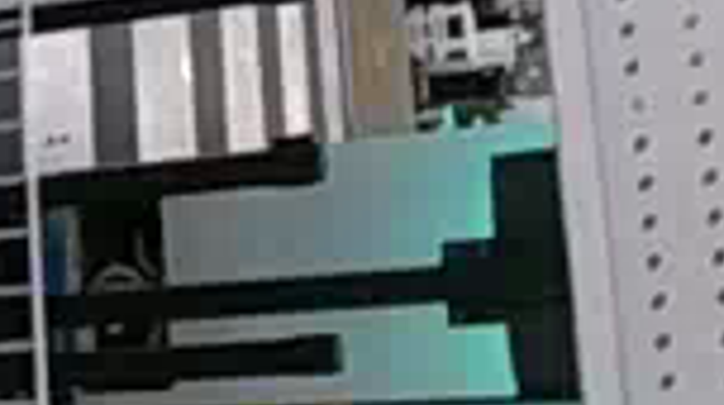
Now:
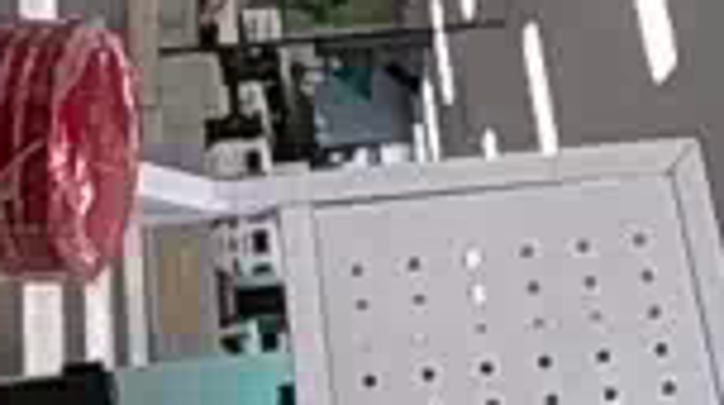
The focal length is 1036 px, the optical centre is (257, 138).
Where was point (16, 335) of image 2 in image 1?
[219, 120]
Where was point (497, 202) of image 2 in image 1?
out of view
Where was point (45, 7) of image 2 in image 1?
out of view
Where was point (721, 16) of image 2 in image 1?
out of view
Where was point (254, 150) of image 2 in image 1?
out of view
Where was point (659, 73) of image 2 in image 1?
out of view
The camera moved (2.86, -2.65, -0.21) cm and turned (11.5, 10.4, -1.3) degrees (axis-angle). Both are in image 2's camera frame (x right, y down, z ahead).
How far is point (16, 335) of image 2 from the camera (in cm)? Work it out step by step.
In image 1: (219, 120)
Lens distortion: small
Corrected for the turn = (219, 120) rotated by (-11.5, -10.4, 1.3) degrees = (22, 330)
Disparity in x = 22 - 16 = 6 px, too small to triangulate
Depth ≈ 411.6 cm
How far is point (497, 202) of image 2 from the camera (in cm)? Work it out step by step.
In image 1: out of view, so can't triangulate
Depth ≈ 46.3 cm
